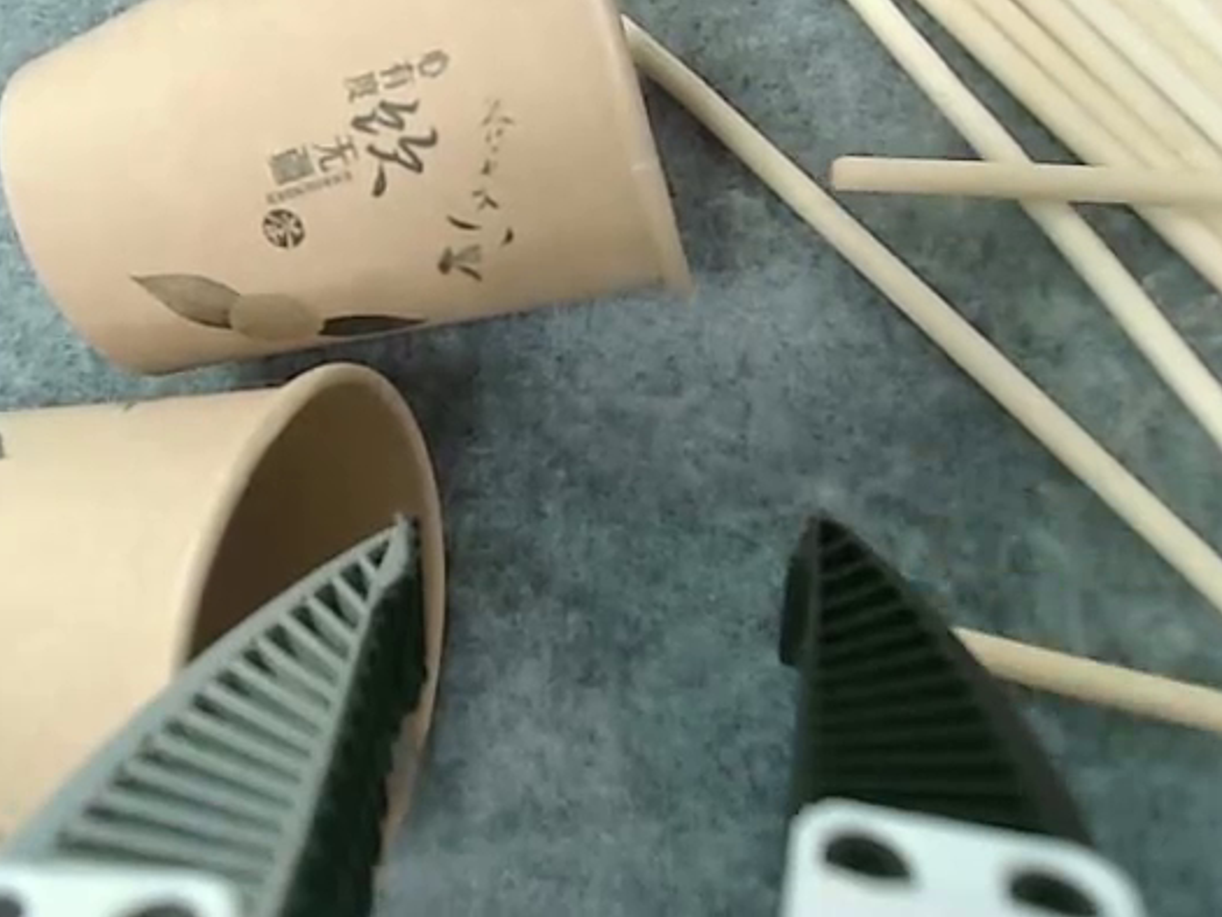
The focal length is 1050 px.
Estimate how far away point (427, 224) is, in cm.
12.5
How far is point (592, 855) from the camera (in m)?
0.153
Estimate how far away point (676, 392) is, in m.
0.169
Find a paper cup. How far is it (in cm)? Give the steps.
Position in the image: (368, 129)
Edge pixels: (12, 213), (621, 40)
Span in the image = sqrt((621 - 12)^2 + (213 - 40)^2) = 633 px
Physical span ≈ 7.8 cm
Depth = focal length * physical span / span in the image = 1050 * 7.8 / 633 = 12.9 cm
